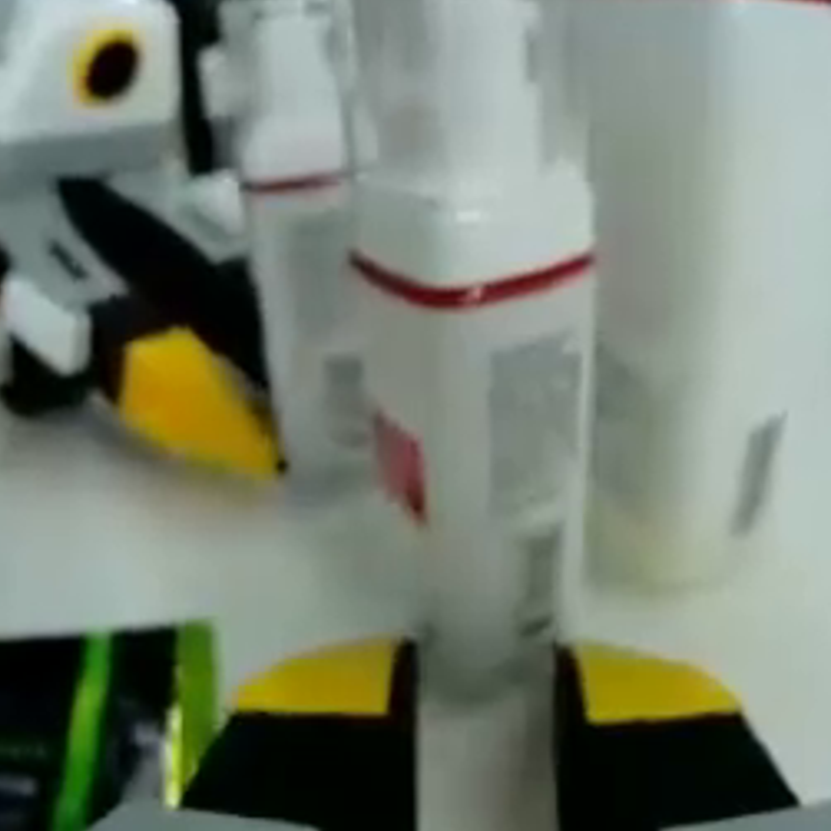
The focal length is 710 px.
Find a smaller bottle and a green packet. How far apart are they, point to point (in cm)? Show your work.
Smaller bottle: at (471, 173), depth: about 8.6 cm
Green packet: at (57, 730), depth: about 10.3 cm
Offset in the image plane: about 12.8 cm
Depth offset = 10.3 - 8.6 = 1.7 cm
Straight-line distance = sqrt(offset in the image plane^2 + depth offset^2) = sqrt(12.8^2 + 1.7^2) = 12.9 cm
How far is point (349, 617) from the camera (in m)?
0.140
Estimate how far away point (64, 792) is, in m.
0.091
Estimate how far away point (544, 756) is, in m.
0.109
